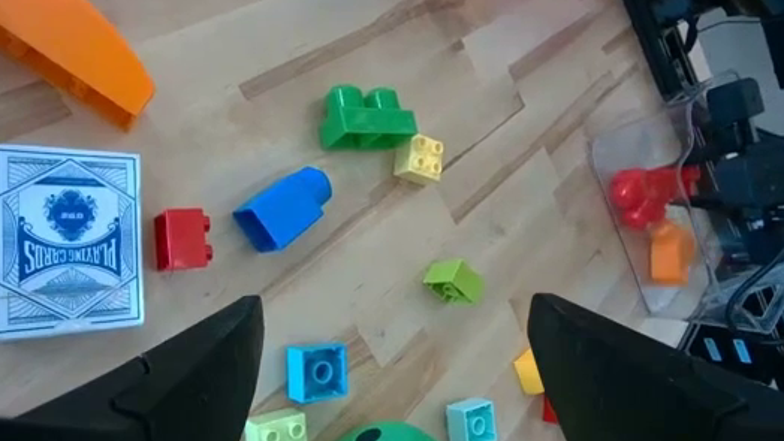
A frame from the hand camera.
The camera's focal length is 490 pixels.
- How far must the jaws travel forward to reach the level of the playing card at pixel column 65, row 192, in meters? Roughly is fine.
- It's 0.13 m.
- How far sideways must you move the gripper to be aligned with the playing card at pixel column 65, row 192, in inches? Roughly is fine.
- 6 in to the left.
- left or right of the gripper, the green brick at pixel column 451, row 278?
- Confirmed: right.
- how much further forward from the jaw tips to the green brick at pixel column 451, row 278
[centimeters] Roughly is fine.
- Estimated 23 cm.
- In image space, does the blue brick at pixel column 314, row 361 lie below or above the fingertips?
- In the camera image, the blue brick at pixel column 314, row 361 is below the fingertips.
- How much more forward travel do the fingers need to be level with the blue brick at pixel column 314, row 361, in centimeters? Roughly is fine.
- 16 cm.
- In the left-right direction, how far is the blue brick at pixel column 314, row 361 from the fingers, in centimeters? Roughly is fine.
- About 4 cm to the left.
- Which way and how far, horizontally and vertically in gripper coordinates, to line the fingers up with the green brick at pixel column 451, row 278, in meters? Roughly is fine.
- It's 0.06 m to the right and 0.10 m down.
